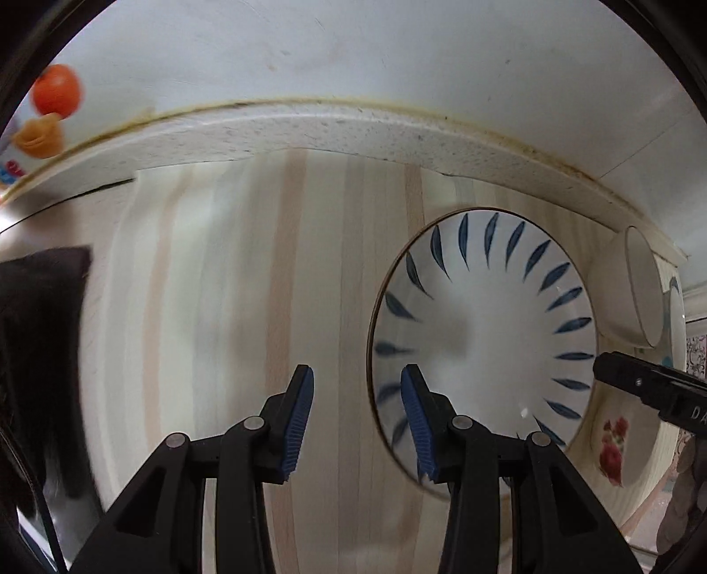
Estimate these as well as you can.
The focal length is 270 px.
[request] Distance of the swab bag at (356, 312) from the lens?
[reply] I can't answer that: there isn't a swab bag in the photo.
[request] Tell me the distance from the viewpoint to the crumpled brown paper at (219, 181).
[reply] There isn't a crumpled brown paper in this view.
